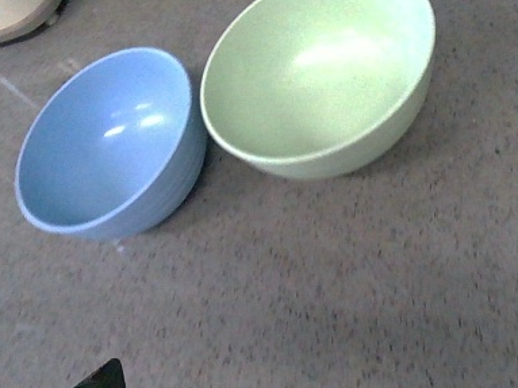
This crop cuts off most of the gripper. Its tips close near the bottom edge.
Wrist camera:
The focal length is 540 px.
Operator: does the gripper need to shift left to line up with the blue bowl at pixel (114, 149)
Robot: yes
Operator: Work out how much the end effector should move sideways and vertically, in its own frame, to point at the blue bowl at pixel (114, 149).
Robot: left by 13.6 centimetres, down by 5.9 centimetres
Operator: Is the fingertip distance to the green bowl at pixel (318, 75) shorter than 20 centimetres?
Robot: no
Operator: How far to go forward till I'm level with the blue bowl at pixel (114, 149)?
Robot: 29.7 centimetres
